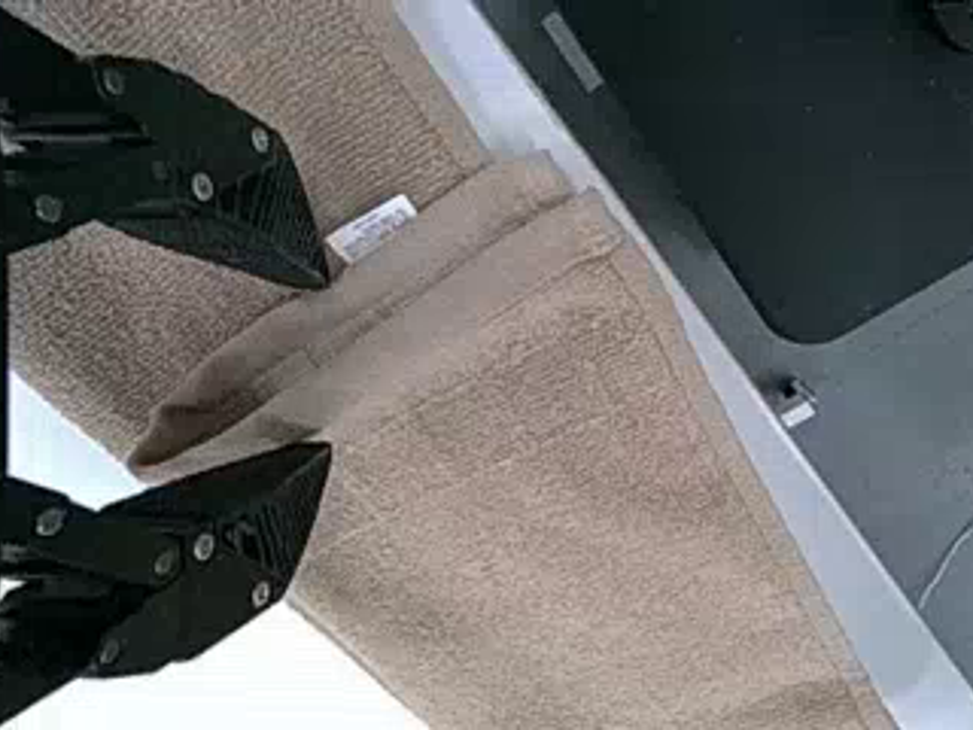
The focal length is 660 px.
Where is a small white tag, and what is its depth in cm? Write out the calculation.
Pixel: (360, 235)
Opposite edges: (337, 252), (408, 205)
Size in the image = √((408 − 337)² + (252 − 205)²) = 85 px
Actual size ≈ 2.6 cm
Distance from the camera = focal length × actual size ÷ size in the image = 660 × 2.6 ÷ 85 = 20.2 cm
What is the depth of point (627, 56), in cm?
59.6
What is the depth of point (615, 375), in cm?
20.7
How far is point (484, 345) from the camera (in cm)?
19.7
